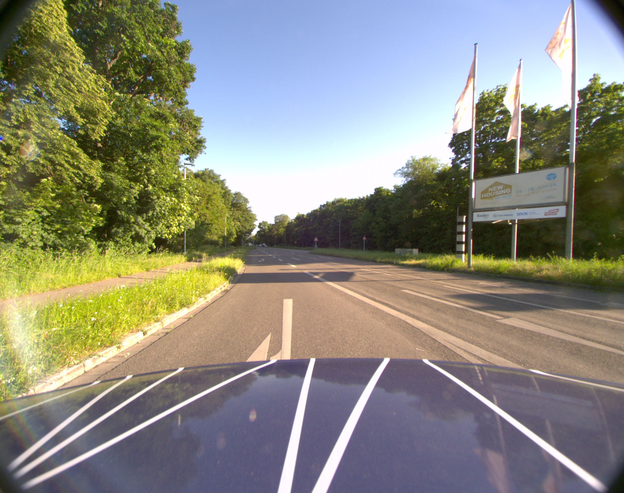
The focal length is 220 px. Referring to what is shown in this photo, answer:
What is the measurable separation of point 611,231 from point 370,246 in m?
32.1

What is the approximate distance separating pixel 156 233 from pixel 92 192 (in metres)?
3.74

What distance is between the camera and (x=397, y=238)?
4393 centimetres

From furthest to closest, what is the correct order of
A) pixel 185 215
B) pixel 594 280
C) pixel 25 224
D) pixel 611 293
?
pixel 185 215, pixel 25 224, pixel 594 280, pixel 611 293

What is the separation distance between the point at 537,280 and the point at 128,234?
19.9 m

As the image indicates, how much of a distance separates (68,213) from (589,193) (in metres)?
37.0

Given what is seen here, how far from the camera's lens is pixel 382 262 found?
17.6 metres

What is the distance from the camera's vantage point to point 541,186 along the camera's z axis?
9.26 m

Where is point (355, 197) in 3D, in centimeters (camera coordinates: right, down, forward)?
(1386, -1670, 7178)

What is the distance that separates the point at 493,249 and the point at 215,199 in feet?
151

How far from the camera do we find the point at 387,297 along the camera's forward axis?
22.6 feet

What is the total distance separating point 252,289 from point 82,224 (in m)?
9.55

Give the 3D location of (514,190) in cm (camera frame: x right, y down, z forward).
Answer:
(905, -264, 986)

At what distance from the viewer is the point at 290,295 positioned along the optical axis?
24.4 feet

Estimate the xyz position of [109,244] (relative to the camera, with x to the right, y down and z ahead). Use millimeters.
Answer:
(-11403, -263, 12258)

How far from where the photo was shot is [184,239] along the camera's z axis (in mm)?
19435

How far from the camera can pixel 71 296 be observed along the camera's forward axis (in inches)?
260

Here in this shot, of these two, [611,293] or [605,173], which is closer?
[611,293]

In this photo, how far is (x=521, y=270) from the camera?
924cm

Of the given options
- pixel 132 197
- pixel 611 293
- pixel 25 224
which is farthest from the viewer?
pixel 132 197

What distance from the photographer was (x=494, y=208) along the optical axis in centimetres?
1034

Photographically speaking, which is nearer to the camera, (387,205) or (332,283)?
(332,283)

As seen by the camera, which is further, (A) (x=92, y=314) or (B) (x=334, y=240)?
(B) (x=334, y=240)
